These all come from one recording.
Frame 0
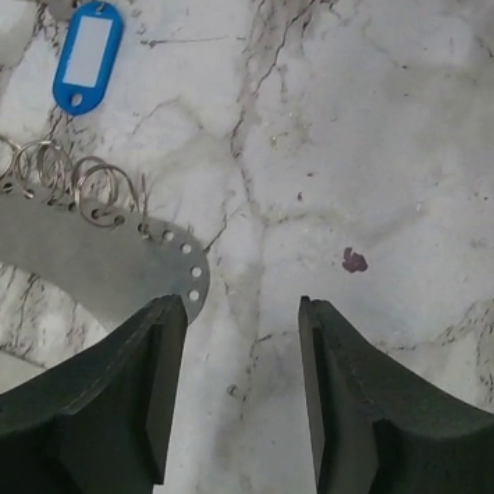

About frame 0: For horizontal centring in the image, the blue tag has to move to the right.
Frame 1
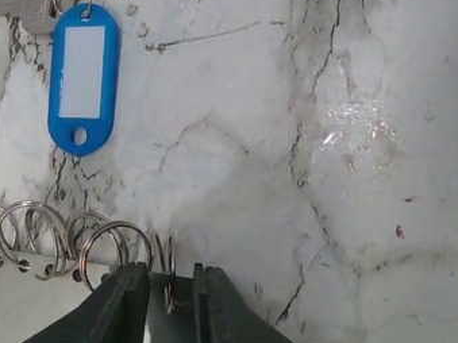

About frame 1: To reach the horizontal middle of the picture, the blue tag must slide right.
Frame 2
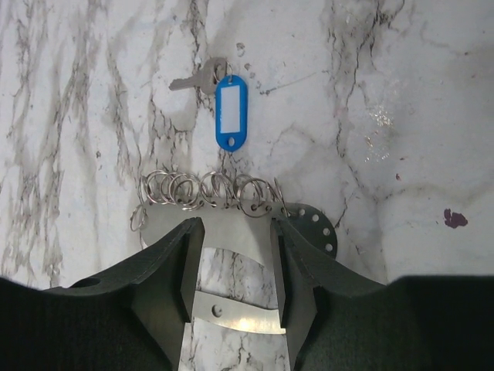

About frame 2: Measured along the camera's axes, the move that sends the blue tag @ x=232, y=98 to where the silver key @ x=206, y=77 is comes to 19 mm left, 19 mm up and 14 mm forward.
